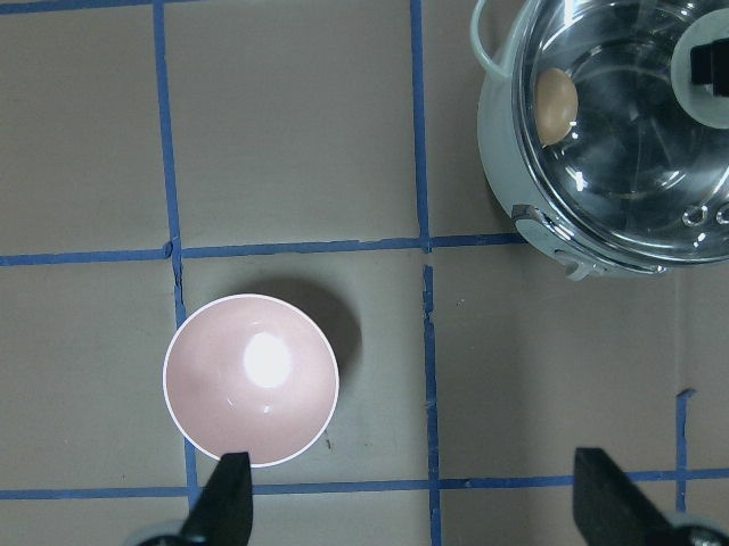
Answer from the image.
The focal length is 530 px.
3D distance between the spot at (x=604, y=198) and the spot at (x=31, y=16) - 550 mm
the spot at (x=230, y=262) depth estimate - 509 mm
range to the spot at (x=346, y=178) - 499 mm
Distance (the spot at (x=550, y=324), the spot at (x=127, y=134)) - 442 mm
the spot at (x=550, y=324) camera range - 504 mm
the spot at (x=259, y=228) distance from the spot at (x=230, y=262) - 43 mm
